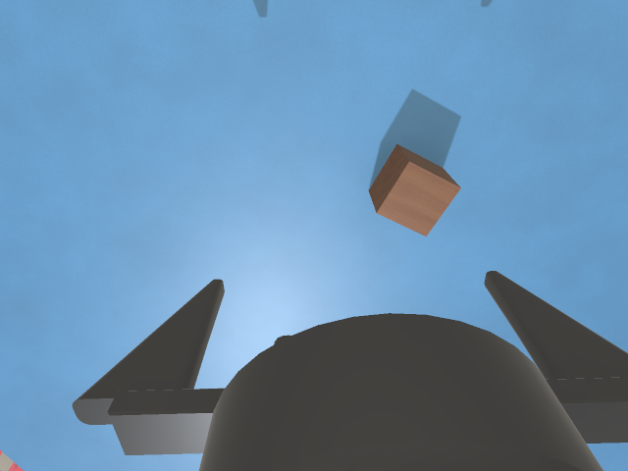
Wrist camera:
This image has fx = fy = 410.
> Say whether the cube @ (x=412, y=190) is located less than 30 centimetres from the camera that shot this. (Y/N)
Y
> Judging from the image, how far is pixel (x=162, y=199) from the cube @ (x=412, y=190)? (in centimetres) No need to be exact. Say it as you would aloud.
twelve centimetres
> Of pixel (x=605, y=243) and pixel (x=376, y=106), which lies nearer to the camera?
pixel (x=376, y=106)
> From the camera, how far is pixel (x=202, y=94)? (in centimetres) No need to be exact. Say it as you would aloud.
eighteen centimetres
